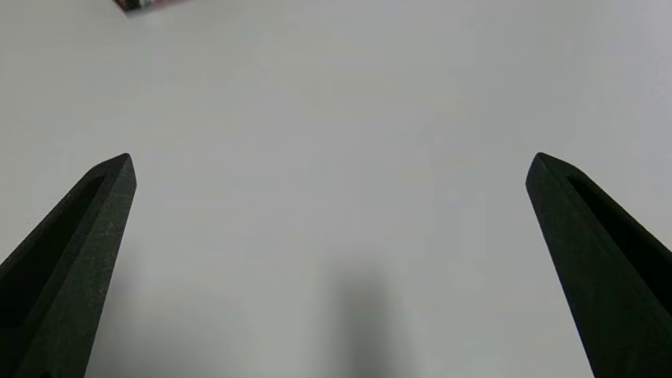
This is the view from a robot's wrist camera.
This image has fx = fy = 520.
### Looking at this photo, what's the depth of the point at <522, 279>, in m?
0.234

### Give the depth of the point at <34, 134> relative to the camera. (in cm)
23.5

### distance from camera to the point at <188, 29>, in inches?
11.9

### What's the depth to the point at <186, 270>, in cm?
20.7

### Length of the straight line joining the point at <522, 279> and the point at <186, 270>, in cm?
14.3

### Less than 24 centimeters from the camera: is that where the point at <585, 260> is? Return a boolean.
True

